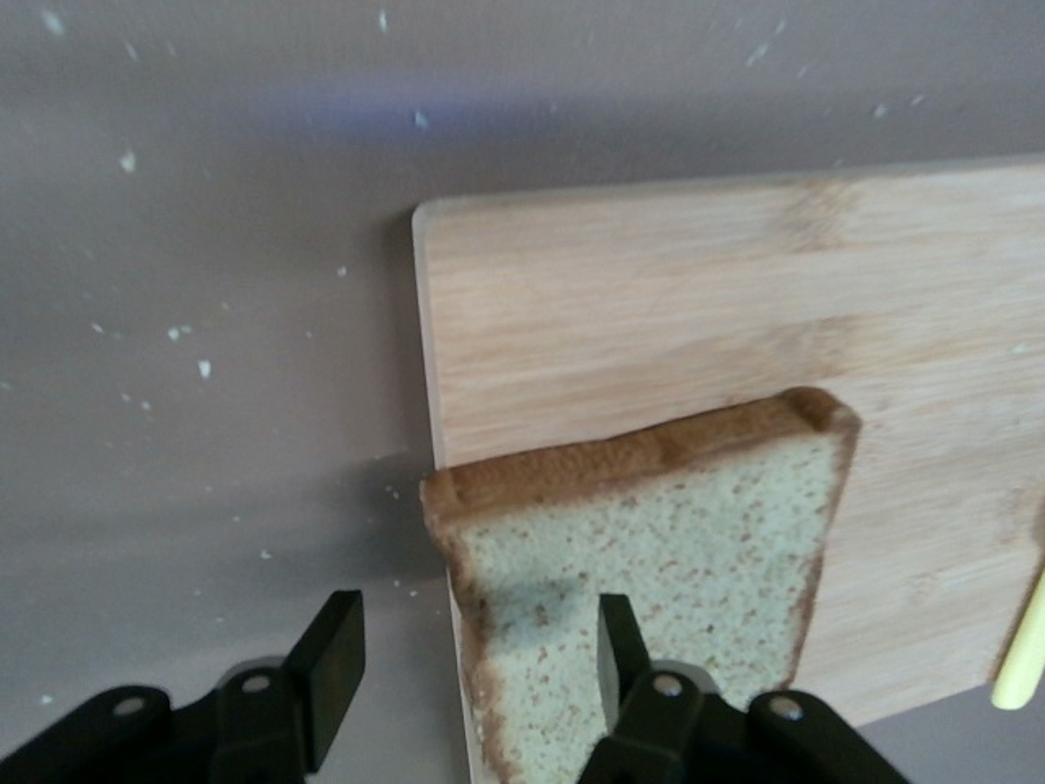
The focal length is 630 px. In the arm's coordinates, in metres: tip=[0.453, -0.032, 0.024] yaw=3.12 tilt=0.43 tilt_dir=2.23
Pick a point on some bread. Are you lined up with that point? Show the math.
Bread: at (698, 515)
Spot straight below the gripper: (485, 624)
Gap right in the image ≈ 0.056 m
Gap up in the image ≈ 0.026 m
Image right, in the arm's axes = (cos(yaw), sin(yaw)) = (cos(3.12), sin(3.12)) = (-1.000, 0.022)
Image up, in the arm's axes = (-sin(yaw), cos(yaw)) = (-0.022, -1.000)
Move = gap right × image right + gap up × image up = 0.056 × (-1.000, 0.022) + 0.026 × (-0.022, -1.000) = (-0.057, -0.025) m
New position = tip + move = (0.453, -0.032) + (-0.057, -0.025) = (0.396, -0.057) m
Distance to move = √((-0.057)² + (-0.025)²) = 0.062 m
Lined up (within 0.02 m)? 0.062 ≥ 0.02, so no
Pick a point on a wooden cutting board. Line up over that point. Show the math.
Wooden cutting board: at (600, 311)
Spot straight below the gripper: (485, 624)
Gap right in the image ≈ 0.033 m
Gap up in the image ≈ 0.079 m
Image right, in the arm's axes = (cos(yaw), sin(yaw)) = (cos(3.12), sin(3.12)) = (-1.000, 0.022)
Image up, in the arm's axes = (-sin(yaw), cos(yaw)) = (-0.022, -1.000)
Move = gap right × image right + gap up × image up = 0.033 × (-1.000, 0.022) + 0.079 × (-0.022, -1.000) = (-0.035, -0.078) m
New position = tip + move = (0.453, -0.032) + (-0.035, -0.078) = (0.418, -0.110) m
Distance to move = √((-0.035)² + (-0.078)²) = 0.085 m
Lined up before the move (within 0.02 m)? 0.085 ≥ 0.02, so no
